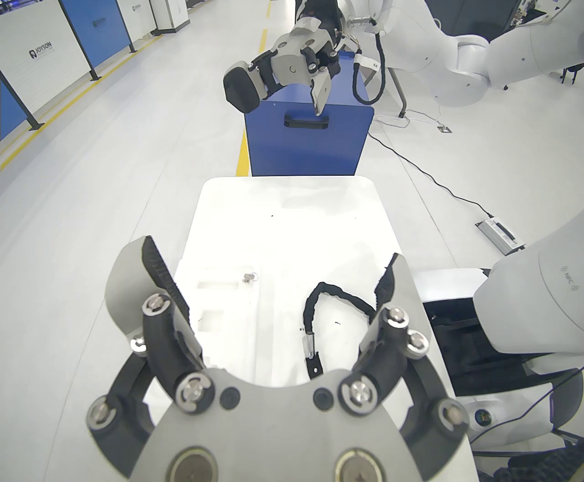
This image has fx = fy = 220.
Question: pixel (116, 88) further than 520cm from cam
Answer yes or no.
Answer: no

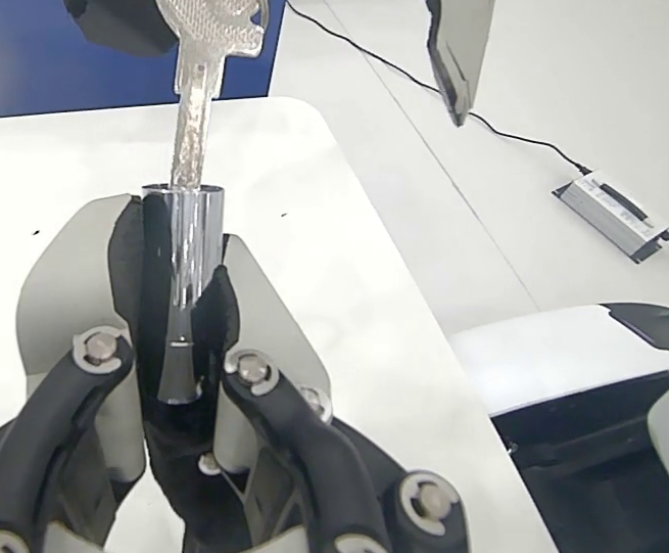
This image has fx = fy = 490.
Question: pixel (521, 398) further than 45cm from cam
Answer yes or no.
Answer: yes

